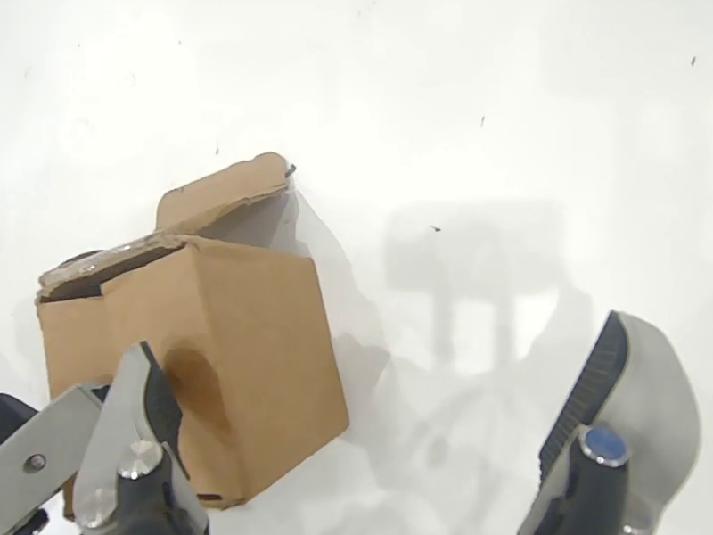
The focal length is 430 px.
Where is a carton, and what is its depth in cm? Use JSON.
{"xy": [199, 332], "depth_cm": 12.9}
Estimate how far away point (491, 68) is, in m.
0.172
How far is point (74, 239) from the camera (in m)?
0.244
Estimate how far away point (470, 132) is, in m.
0.175
